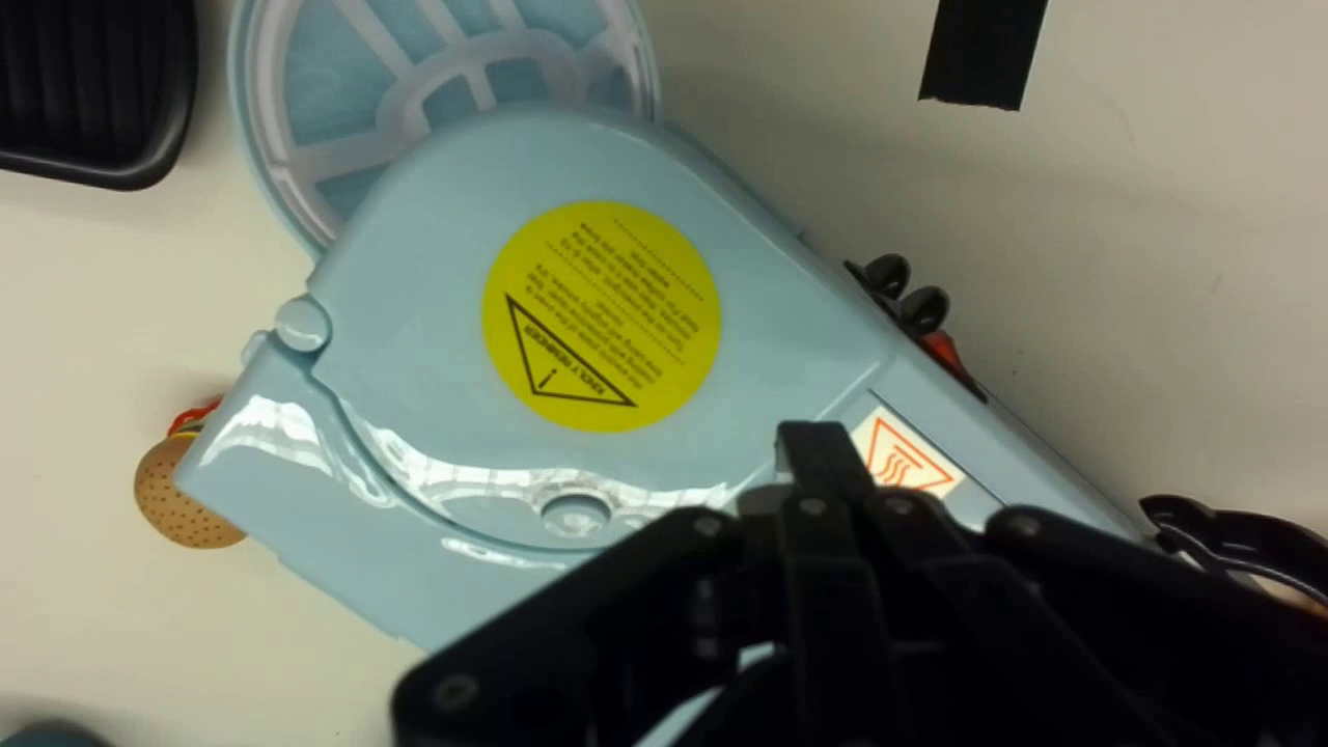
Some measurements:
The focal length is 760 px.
the yellow sticker width estimate: 0.066m
the yellow sticker distance to camera: 0.208m
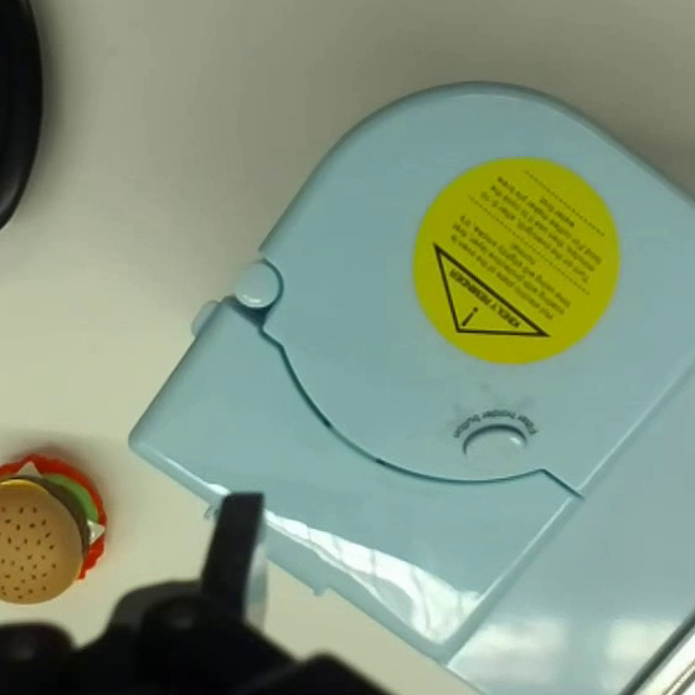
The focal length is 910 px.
the yellow sticker distance to camera: 0.292m
